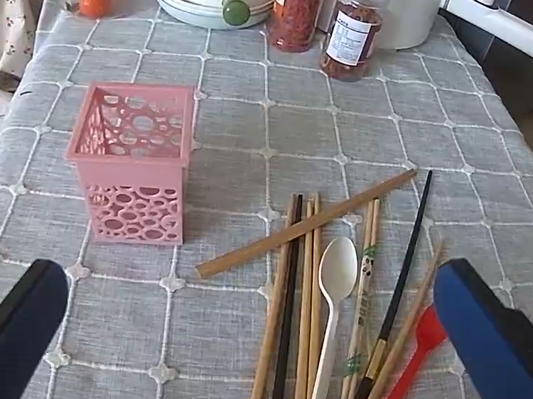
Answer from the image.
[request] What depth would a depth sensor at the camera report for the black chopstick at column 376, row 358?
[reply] 10.6 inches, roughly.
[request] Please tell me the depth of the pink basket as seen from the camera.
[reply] Depth: 13.2 inches.
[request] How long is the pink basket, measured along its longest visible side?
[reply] Somewhere around 4.6 inches.
